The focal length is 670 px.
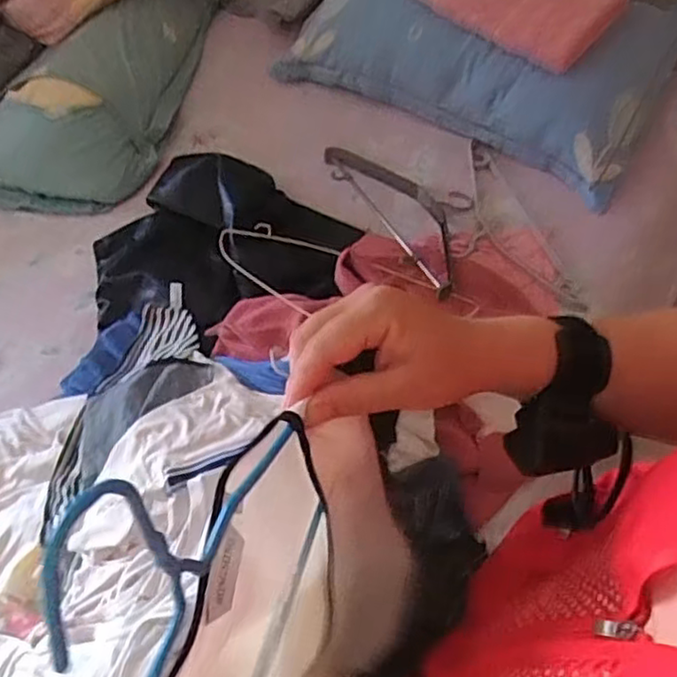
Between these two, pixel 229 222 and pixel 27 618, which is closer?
pixel 27 618

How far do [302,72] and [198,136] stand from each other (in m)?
0.25

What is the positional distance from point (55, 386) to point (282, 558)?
80.1 cm

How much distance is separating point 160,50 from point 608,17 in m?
0.89

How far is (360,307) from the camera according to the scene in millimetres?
364

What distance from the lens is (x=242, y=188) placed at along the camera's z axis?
3.970ft

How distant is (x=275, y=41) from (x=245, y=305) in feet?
2.16

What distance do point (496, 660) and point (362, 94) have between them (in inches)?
46.02

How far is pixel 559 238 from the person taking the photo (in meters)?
1.25

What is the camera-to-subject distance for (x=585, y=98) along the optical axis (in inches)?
47.95

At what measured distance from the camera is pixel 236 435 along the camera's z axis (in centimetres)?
89.6

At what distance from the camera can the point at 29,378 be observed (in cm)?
111.5

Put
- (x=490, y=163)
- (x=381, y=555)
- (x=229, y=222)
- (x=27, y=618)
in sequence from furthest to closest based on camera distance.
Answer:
(x=490, y=163)
(x=229, y=222)
(x=27, y=618)
(x=381, y=555)

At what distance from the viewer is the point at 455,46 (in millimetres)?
1257

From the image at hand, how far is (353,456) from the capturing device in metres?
0.41

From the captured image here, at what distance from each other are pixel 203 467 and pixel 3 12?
42.23 inches

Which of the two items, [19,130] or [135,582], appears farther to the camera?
[19,130]

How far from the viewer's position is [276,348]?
0.97 meters

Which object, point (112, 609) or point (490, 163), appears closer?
point (112, 609)

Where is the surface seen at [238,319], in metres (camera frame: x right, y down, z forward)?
(-0.153, -0.028, 1.052)

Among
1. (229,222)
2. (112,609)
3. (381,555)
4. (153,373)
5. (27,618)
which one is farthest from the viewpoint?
(229,222)

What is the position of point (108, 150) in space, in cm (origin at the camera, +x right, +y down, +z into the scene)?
(-42.4, -34.7, 128.6)

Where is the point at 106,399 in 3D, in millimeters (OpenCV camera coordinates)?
(-338, 90, 1000)
